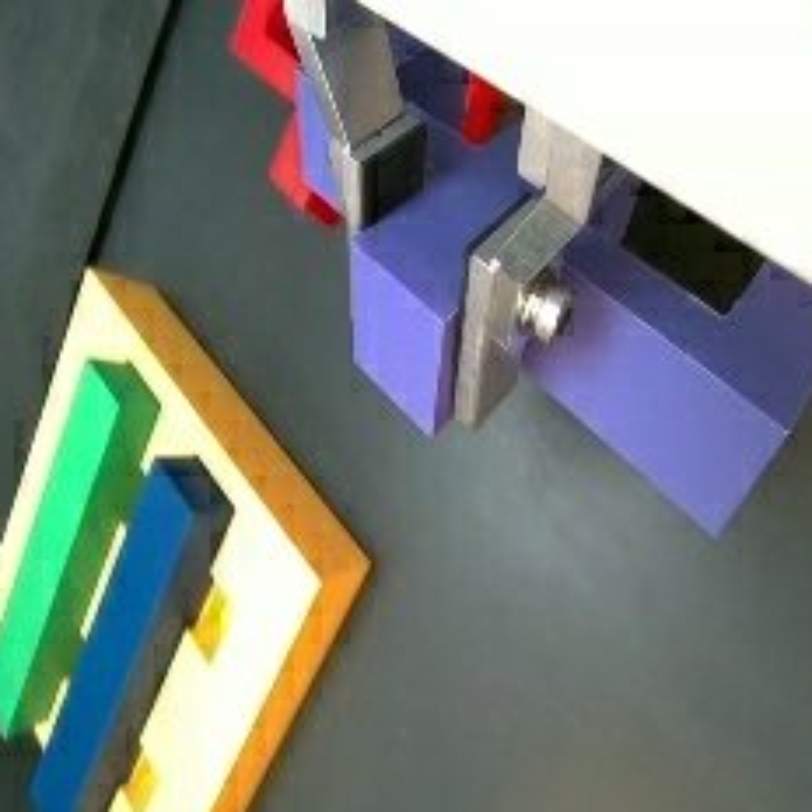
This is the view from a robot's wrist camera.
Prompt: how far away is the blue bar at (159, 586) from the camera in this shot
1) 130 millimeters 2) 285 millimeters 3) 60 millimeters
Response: 2) 285 millimeters

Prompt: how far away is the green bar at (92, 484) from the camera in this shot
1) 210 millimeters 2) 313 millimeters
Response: 2) 313 millimeters

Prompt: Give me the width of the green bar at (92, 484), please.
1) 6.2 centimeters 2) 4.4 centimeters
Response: 2) 4.4 centimeters

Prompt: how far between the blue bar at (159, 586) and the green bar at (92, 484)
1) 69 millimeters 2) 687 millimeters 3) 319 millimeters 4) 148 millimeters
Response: 1) 69 millimeters

